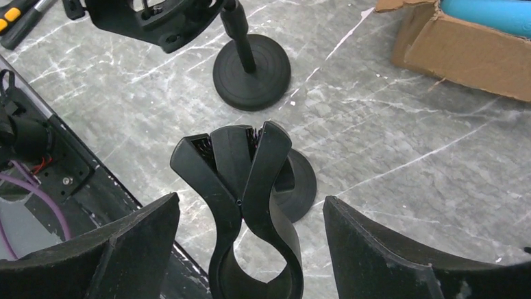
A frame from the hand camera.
range to the cardboard box located at (448, 48) from gripper tips:
27.6 centimeters
